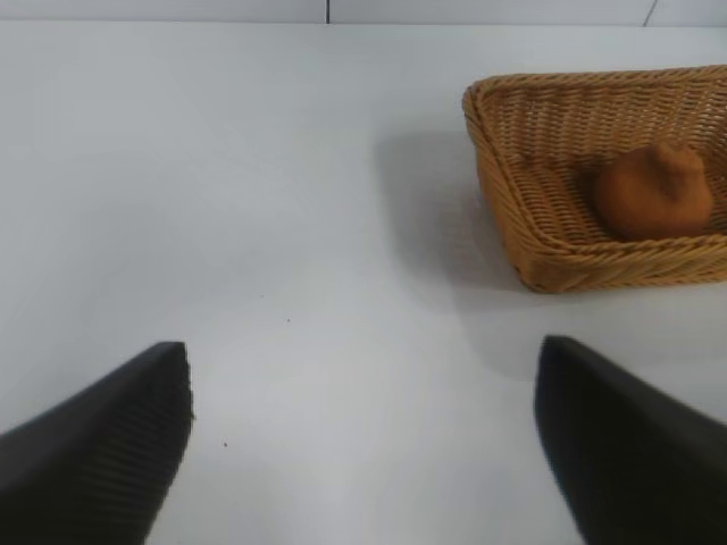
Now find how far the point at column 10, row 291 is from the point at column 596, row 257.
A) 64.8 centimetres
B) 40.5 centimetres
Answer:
B)
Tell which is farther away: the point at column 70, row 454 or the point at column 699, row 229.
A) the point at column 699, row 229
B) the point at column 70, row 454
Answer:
A)
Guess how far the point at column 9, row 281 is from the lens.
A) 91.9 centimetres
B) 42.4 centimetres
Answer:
B)
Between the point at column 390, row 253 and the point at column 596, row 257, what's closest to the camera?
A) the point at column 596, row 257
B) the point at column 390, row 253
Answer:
A)
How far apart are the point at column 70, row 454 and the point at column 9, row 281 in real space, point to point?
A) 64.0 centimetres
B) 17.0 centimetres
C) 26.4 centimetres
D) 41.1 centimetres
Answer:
D)
